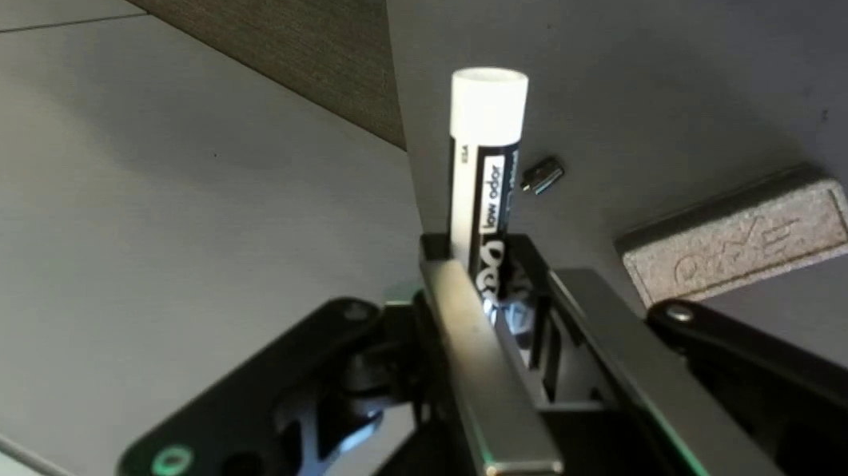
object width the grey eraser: 0.056 m.
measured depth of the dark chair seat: 0.365 m.
